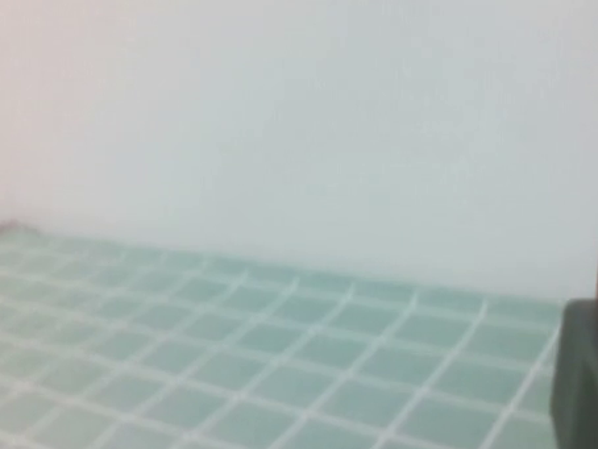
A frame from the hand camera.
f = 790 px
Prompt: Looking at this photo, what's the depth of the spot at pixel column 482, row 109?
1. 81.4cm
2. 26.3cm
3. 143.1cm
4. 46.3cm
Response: 4

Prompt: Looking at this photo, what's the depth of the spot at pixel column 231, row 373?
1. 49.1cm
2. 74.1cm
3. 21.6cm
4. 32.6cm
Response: 1

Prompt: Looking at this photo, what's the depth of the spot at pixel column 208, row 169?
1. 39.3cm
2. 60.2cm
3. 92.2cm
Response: 2

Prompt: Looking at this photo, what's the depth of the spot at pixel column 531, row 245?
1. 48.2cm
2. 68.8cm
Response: 1

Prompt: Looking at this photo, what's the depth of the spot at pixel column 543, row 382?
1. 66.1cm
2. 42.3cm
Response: 2

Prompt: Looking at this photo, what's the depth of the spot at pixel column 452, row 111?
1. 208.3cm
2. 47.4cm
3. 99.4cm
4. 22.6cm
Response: 2

